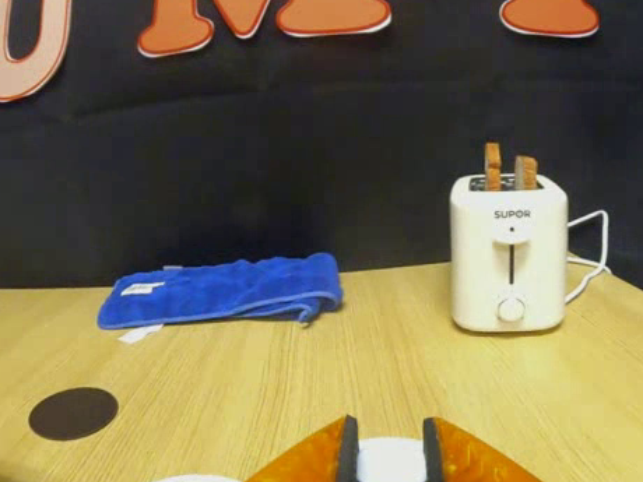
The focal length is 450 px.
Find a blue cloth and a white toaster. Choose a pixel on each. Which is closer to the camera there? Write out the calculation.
Blue cloth: at (284, 287), depth ≈ 56.4 cm
White toaster: at (508, 224), depth ≈ 42.2 cm
Compare the depths: 42.2 < 56.4
Answer: white toaster
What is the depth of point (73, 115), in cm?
58.1
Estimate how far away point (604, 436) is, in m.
0.26
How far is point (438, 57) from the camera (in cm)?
60.7
